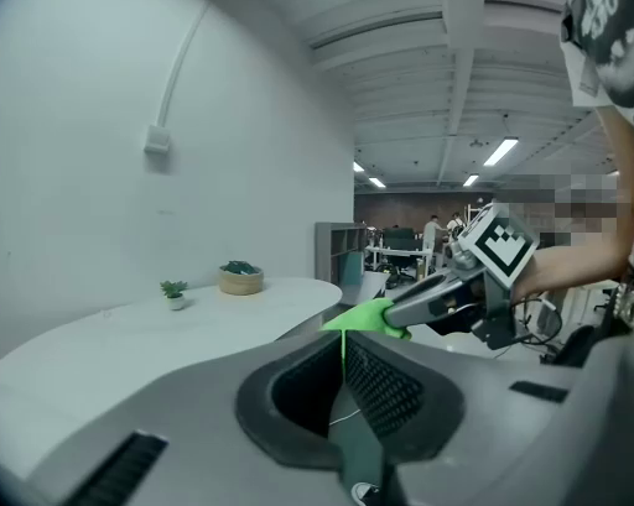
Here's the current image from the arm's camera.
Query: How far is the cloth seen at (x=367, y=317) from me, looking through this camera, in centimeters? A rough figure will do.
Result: It's about 22 centimeters away.
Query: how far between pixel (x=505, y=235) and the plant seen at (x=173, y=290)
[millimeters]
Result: I get 773 millimeters.
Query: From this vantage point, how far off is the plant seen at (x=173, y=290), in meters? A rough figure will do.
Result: That's 0.53 meters.
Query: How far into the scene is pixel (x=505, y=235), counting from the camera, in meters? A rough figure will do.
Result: Roughly 0.13 meters.
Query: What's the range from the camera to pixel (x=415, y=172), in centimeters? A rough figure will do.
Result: About 421 centimeters.
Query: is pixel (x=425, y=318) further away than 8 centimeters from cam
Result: yes
